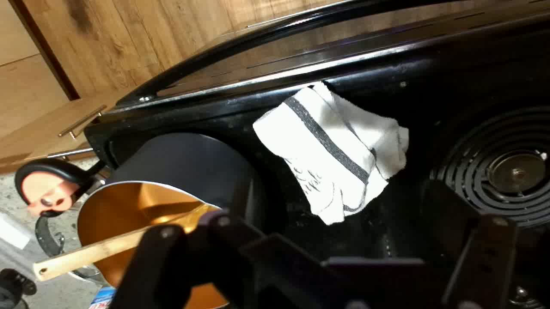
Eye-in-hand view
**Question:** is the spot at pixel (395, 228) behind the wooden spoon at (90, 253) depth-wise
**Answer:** Yes.

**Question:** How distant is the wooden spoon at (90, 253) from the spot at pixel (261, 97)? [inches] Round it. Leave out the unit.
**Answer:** 11

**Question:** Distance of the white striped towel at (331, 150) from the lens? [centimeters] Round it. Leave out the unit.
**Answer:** 36

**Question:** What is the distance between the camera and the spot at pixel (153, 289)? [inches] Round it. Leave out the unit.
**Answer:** 3

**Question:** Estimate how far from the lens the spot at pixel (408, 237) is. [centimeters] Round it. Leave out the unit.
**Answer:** 51

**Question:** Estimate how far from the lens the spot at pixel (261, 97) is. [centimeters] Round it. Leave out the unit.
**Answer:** 41

